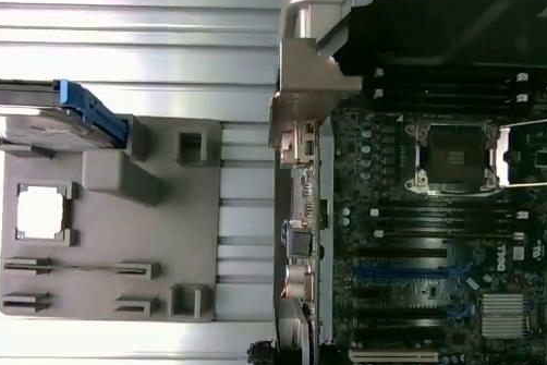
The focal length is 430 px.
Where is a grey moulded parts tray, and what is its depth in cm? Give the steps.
Location: (123, 248)
Endpoints: (4, 214), (217, 221)
Apparent size = √((217 - 4)² + (221 - 214)²) = 213 px
Actual size ≈ 21.5 cm
Distance = focal length × actual size / apparent size = 430 × 21.5 / 213 = 43.4 cm
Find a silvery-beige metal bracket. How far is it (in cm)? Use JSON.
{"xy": [312, 80], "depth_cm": 11.9}
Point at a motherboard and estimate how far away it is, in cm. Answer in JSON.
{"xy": [460, 223], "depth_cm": 42.8}
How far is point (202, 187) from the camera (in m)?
0.437
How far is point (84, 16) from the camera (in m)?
0.442
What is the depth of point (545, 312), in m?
0.432
